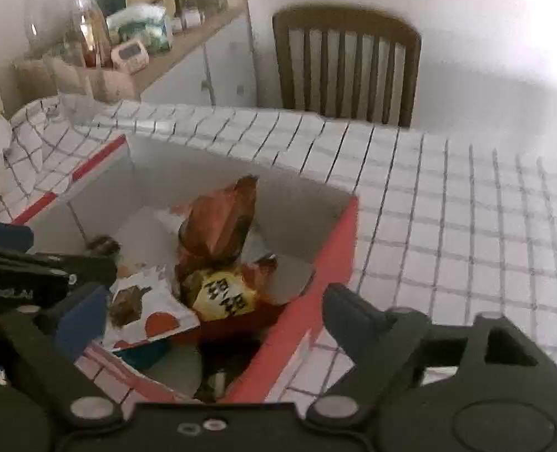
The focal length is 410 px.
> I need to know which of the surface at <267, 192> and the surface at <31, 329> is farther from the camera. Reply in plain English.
Probably the surface at <267, 192>.
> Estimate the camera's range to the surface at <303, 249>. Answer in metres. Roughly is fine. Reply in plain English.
Approximately 0.40 m.
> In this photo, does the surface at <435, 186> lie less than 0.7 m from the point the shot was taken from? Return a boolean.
true
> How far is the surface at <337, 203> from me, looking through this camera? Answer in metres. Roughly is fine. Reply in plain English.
Depth: 0.34 m.
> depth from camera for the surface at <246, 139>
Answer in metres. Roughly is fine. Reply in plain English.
Somewhere near 0.59 m.
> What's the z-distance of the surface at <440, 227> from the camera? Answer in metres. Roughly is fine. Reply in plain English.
Looks like 0.44 m.
